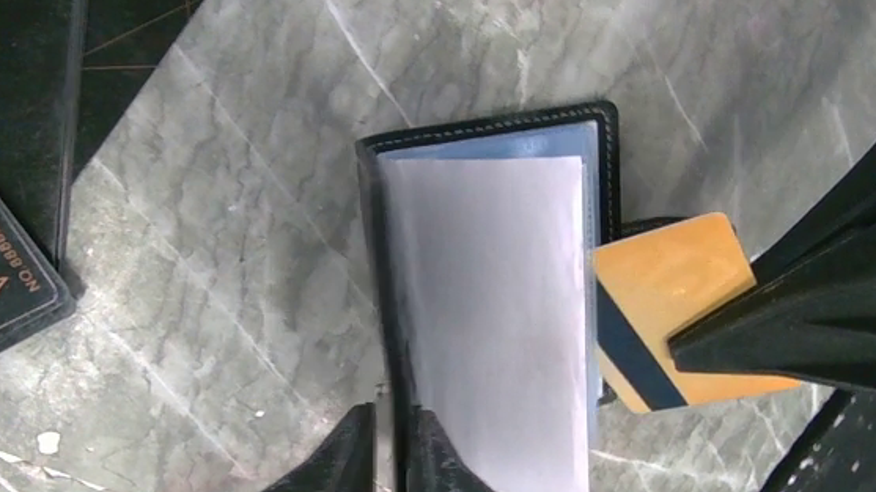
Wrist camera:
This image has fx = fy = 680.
- Please report the left/right offset of the orange-gold credit card seen at column 670, row 272 from the gripper. Use centimeters. No need to be exact. Write numbers in words.
- right: seven centimetres
- Along the gripper's forward direction, how far do the fingertips have left to the orange-gold credit card seen at column 670, row 272 (centimeters)? No need to be exact. Write numbers in words.
- four centimetres
